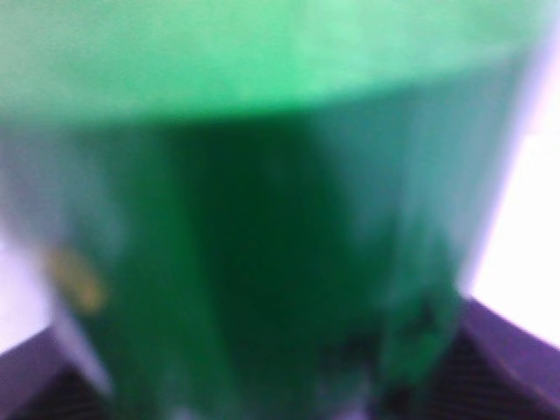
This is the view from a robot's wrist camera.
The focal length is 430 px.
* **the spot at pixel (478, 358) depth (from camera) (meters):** 0.070
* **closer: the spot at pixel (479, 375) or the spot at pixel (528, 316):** spot at pixel (479, 375)
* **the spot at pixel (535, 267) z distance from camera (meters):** 0.178
